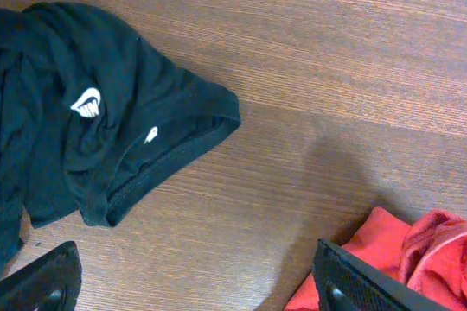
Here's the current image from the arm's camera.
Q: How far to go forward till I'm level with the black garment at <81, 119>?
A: around 17.9 centimetres
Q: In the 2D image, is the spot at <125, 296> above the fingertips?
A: no
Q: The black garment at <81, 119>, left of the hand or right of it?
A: left
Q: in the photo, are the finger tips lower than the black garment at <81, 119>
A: yes
